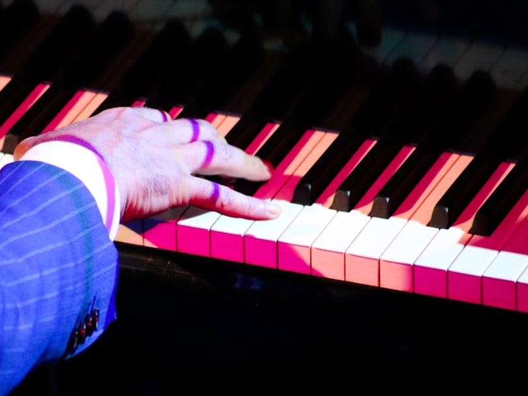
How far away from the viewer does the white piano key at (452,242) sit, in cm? 93 cm.
